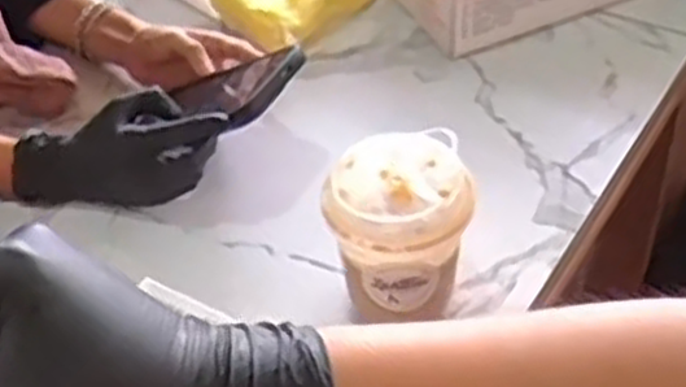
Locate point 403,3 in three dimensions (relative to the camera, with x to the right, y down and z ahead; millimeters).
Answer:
(54, -168, 844)

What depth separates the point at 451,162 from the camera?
21.94 inches

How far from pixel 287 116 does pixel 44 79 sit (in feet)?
0.646

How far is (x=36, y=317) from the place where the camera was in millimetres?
265

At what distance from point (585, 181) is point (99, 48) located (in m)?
0.410

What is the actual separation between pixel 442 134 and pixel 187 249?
219 mm

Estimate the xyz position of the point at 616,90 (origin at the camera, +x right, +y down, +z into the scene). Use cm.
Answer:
(21.1, -8.0, 74.7)

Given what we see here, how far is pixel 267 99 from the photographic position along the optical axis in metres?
0.635

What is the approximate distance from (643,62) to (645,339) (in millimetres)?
496

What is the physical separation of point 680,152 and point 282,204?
430 mm

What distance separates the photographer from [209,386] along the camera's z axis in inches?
10.99

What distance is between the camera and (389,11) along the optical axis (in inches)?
33.41

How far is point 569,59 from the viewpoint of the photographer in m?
0.786

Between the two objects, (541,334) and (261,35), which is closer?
(541,334)

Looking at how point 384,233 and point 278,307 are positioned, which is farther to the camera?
point 278,307

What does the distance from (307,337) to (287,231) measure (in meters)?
0.375

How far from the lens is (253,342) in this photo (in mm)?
295

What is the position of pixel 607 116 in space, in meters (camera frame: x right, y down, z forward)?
(0.199, -0.058, 0.727)

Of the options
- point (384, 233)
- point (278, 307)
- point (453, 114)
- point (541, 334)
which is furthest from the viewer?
point (453, 114)

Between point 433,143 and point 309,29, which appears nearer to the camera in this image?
point 433,143

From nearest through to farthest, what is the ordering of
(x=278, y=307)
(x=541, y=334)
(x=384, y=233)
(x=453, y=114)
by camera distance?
(x=541, y=334) → (x=384, y=233) → (x=278, y=307) → (x=453, y=114)

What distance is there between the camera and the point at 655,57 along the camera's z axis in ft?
2.531

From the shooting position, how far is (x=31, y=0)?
2.695 feet
